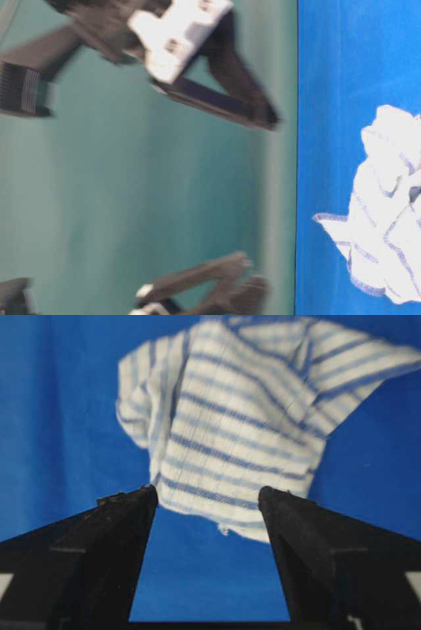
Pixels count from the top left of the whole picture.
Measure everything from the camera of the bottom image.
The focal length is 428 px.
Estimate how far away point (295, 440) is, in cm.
29.8
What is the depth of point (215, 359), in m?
0.286
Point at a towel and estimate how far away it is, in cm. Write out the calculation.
Location: (243, 413)
Endpoints: (180, 331), (321, 455)
Size in pixels = √((321 − 180)² + (455 − 331)²) = 188 px
True size ≈ 13.5 cm
Depth = focal length × true size ÷ size in pixels = 428 × 13.5 ÷ 188 = 30.7 cm
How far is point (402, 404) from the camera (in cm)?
31.9
